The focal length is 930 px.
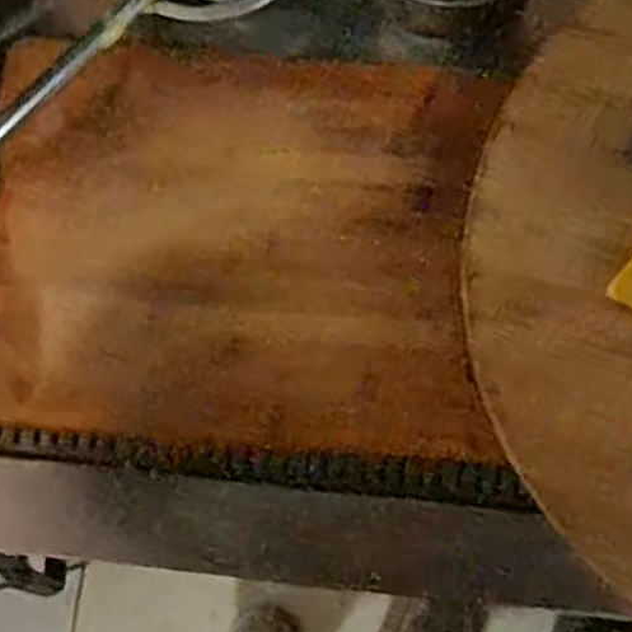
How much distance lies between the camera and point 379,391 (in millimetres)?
723

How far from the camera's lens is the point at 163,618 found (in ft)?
4.93

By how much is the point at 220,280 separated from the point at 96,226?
0.354 ft

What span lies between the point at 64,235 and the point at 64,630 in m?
0.95

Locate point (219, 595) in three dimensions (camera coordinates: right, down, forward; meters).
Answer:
(-0.150, 0.440, 1.495)

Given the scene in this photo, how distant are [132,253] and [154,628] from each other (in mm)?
916

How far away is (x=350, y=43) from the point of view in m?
0.75

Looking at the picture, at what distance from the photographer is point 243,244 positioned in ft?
2.49

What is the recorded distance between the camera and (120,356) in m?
0.76

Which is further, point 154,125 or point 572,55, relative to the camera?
point 154,125

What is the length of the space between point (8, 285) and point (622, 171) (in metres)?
0.48

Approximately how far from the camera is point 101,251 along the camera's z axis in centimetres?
76.7

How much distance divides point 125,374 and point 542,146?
1.219 ft

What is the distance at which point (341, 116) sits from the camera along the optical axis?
29.85 inches

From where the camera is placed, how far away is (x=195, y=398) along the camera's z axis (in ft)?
2.48

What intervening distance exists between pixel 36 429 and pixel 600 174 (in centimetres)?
47.8

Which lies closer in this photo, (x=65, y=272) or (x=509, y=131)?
(x=509, y=131)

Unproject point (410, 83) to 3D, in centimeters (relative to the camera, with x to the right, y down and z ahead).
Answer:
(7.7, -18.9, 75.1)

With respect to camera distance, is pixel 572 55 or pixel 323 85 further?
pixel 323 85

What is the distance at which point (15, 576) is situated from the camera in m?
1.36

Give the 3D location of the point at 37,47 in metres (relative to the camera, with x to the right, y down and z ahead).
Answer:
(-0.217, -0.211, 0.755)
